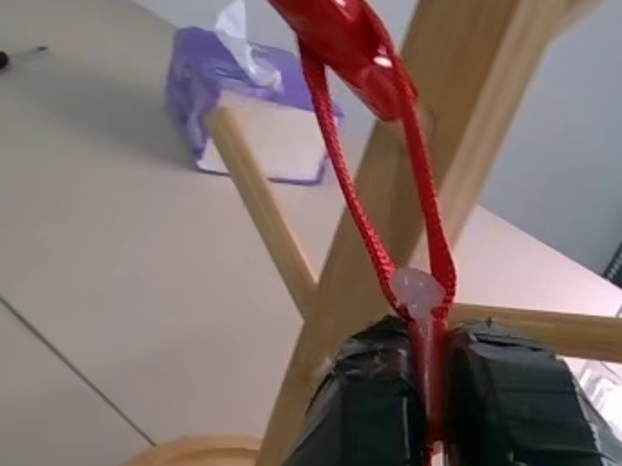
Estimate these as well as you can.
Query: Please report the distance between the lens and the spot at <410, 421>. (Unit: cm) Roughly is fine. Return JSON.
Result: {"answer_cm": 7}
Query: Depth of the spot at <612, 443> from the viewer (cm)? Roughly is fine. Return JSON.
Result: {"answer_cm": 7}
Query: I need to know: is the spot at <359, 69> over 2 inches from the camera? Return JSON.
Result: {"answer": true}
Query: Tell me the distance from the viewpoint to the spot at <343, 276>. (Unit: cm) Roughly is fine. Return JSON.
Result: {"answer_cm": 15}
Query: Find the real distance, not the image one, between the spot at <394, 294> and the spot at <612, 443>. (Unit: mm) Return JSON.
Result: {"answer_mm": 42}
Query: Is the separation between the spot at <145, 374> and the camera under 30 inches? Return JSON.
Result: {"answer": true}
